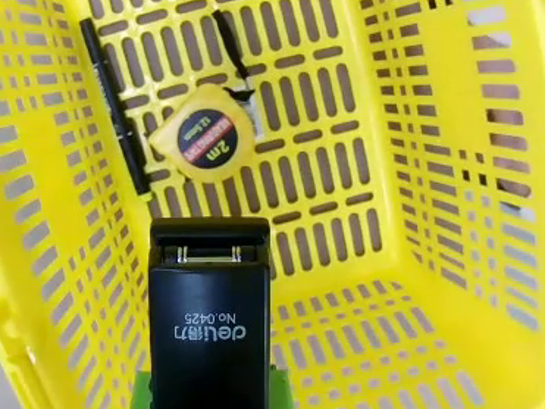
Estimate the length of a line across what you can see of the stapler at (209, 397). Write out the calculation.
Actual size ≈ 2.5 cm
Edge pixels: (153, 397), (269, 397)
Size in pixels = 269 − 153 = 116 px
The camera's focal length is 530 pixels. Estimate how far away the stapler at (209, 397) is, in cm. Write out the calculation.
Depth = focal length × actual size ÷ size in pixels = 530 × 2.5 ÷ 116 = 11.4 cm
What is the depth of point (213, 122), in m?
0.338
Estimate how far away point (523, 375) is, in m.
0.241
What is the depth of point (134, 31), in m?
0.341
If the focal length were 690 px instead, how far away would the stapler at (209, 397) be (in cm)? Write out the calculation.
Depth = focal length × actual size ÷ size in pixels = 690 × 2.5 ÷ 116 = 14.9 cm
